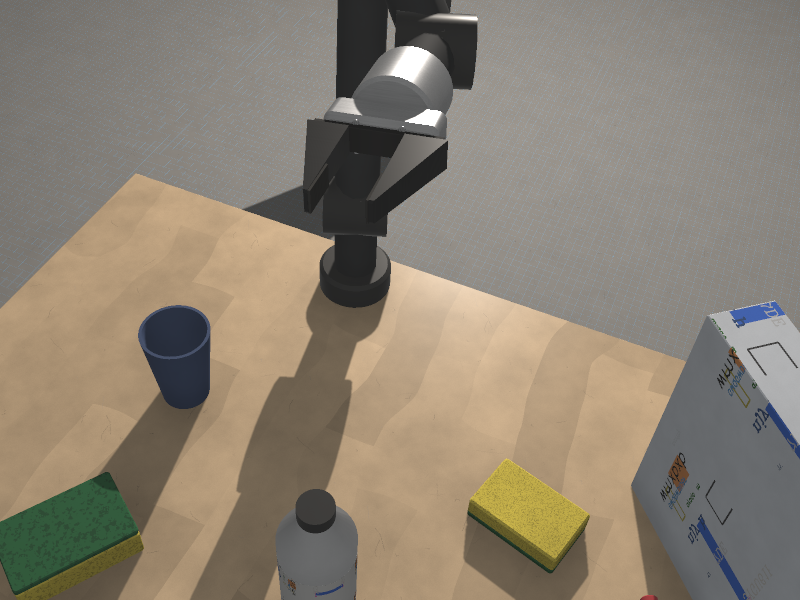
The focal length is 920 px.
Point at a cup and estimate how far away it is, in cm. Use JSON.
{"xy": [178, 339], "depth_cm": 92.1}
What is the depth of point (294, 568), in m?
0.696
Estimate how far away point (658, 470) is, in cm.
83.1
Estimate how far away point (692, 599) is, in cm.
81.5
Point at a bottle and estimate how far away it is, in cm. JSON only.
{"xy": [317, 550], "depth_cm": 68.8}
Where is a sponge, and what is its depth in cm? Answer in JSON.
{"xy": [528, 515], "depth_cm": 83.5}
